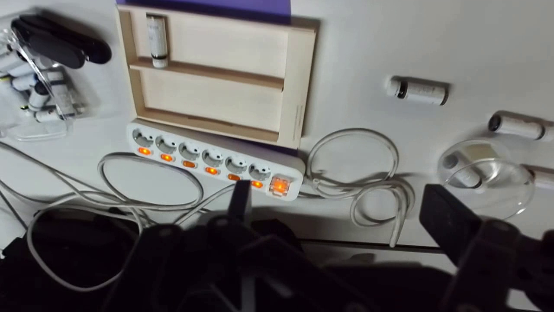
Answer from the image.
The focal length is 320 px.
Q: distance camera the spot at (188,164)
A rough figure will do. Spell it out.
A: fifty-six centimetres
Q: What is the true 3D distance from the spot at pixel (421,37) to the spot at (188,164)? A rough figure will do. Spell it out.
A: forty-one centimetres
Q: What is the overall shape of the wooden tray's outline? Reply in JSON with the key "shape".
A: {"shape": "rectangle"}
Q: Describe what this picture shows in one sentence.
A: A white surface holds a wooden tray with a battery-like cylinder in it, a white power strip with glowing orange lights, loose cables, clear containers and more small cylinders, with dark gripper parts at the bottom.
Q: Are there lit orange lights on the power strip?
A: Yes, they are lit.
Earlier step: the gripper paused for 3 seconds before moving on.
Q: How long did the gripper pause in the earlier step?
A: The gripper paused for 3 seconds.
